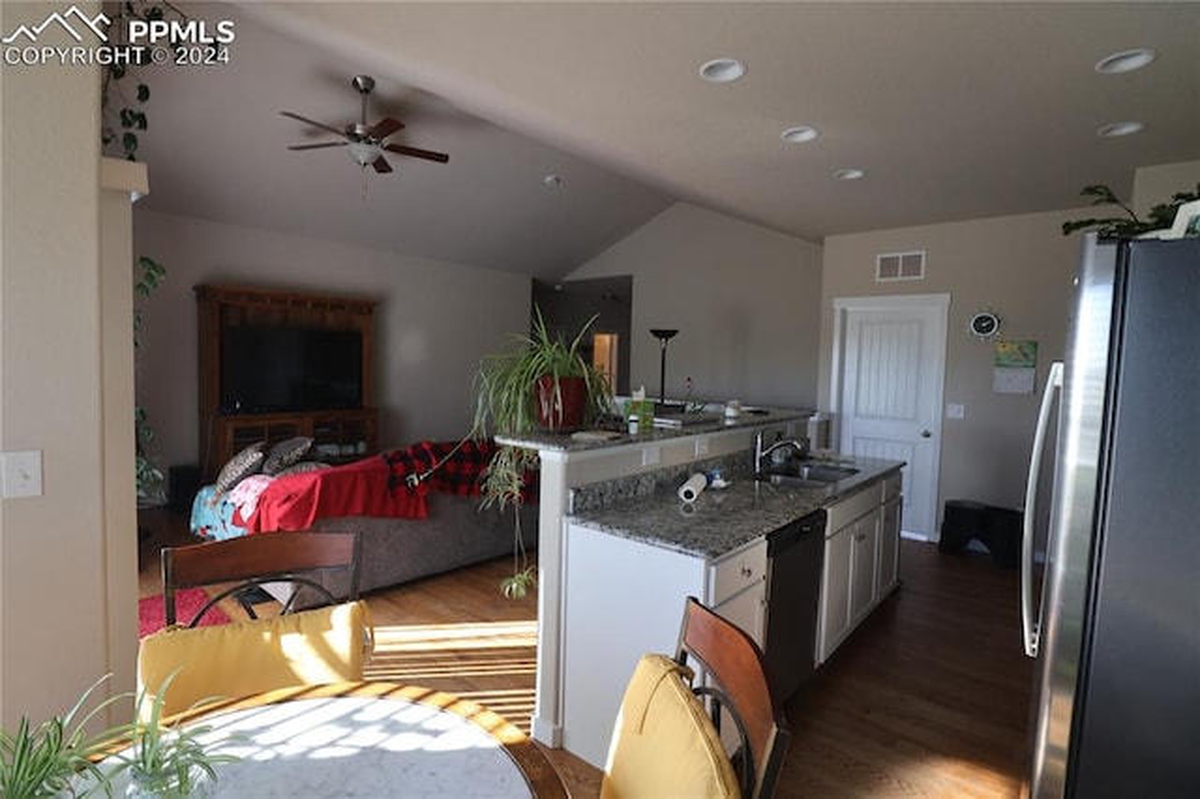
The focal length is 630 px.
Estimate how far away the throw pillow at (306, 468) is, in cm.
395.3
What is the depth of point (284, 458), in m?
4.102
